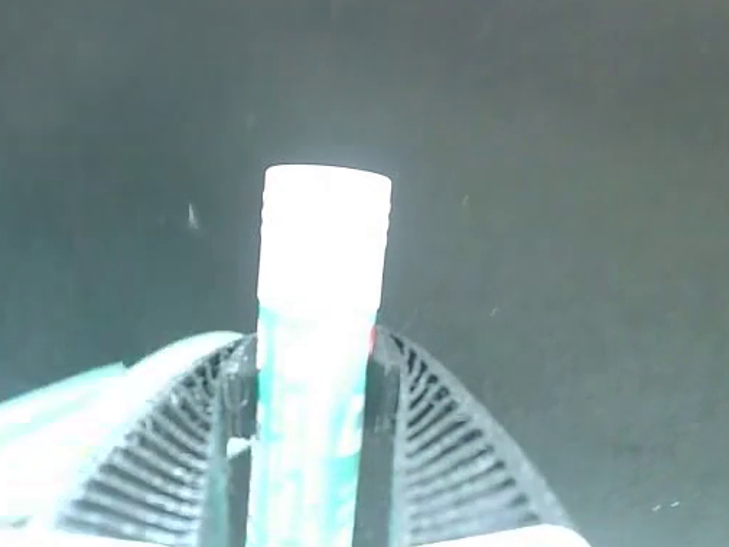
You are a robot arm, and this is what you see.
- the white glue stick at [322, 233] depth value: 4.7 inches
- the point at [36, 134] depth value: 13.4 inches
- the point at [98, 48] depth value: 13.7 inches
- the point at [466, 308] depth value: 11.6 inches
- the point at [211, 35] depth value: 13.4 inches
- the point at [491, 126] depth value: 12.3 inches
